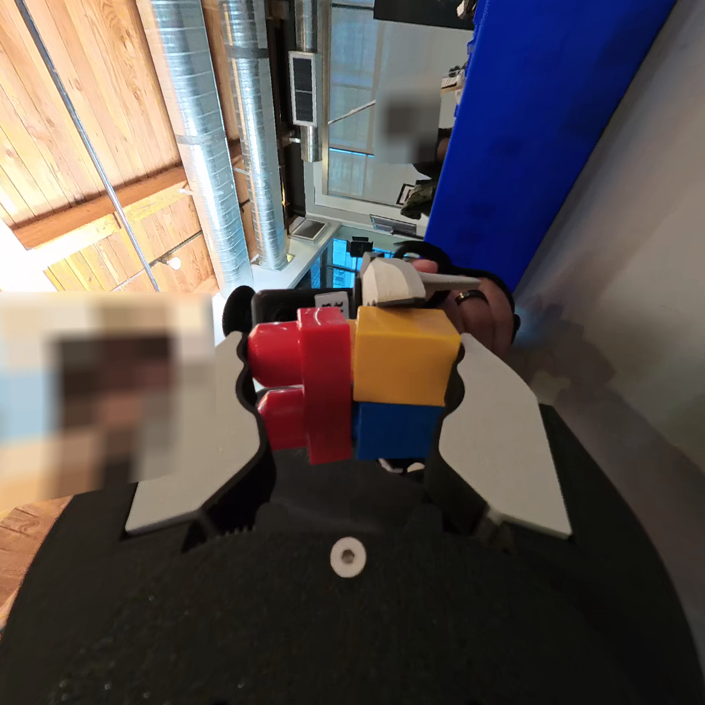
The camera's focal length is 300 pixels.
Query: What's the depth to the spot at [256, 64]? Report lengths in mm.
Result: 2659
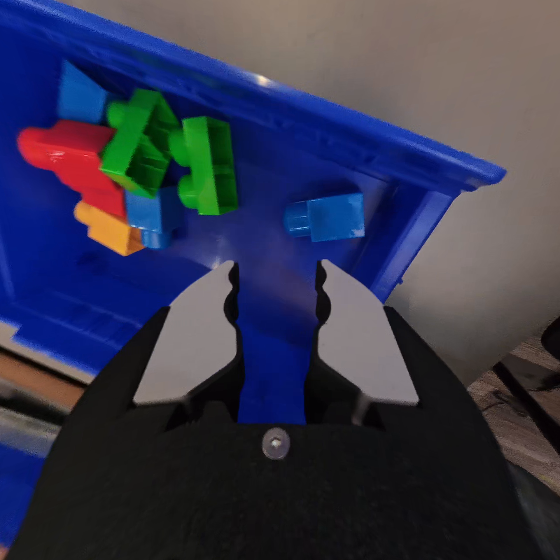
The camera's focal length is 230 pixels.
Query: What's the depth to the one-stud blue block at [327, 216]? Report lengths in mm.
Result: 167
